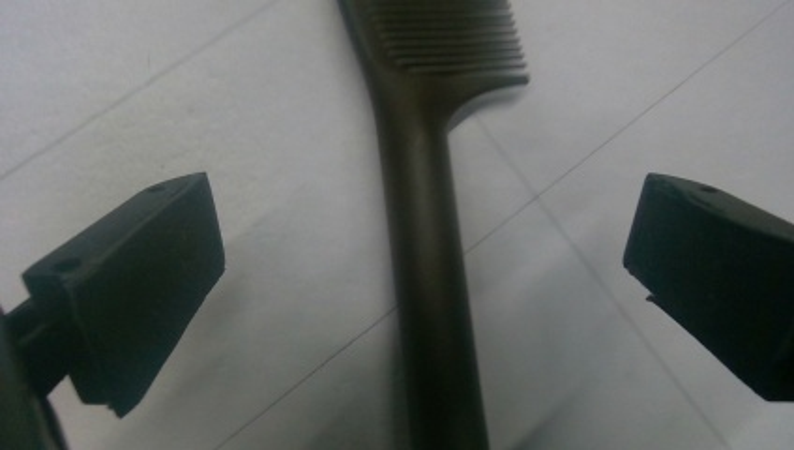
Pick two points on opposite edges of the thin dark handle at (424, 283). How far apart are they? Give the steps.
Physical size ≈ 1.8 cm
Edges: (395, 287), (464, 279)
Size in the image = √((464 − 395)² + (287 − 279)²) = 69 px
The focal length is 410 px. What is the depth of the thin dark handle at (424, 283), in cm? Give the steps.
Depth = focal length × physical size / size in the image = 410 × 1.8 / 69 = 10.7 cm
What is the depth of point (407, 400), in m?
0.108
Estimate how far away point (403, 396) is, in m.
0.113
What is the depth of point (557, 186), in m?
0.121
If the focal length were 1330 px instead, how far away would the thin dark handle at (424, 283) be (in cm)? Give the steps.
Depth = focal length × physical size / size in the image = 1330 × 1.8 / 69 = 34.7 cm
